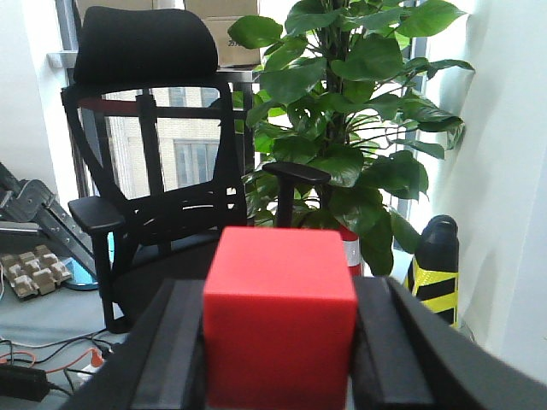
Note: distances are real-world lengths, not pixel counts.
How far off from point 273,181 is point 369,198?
322 millimetres

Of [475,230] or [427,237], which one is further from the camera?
[475,230]

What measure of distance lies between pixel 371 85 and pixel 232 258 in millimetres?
1356

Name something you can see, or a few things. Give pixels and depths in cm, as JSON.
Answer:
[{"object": "magnetic block", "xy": [280, 316], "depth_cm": 8.6}]

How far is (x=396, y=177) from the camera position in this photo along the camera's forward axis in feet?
4.305

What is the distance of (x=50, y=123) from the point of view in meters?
1.943

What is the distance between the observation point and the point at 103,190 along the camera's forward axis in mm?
1145

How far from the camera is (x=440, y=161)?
5.431ft

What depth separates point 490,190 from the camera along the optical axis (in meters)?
1.229

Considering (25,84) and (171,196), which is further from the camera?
(25,84)

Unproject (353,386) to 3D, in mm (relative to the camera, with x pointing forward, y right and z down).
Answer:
(92, 17, 42)

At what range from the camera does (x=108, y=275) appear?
1.008 metres

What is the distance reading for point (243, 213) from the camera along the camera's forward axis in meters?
1.370

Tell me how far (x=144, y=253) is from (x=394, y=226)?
2.760 ft

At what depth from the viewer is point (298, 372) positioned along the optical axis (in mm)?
91

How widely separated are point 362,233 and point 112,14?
0.926m

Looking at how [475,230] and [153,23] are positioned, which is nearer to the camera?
[153,23]

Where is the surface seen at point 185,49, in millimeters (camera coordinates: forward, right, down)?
(1218, -250, -406)
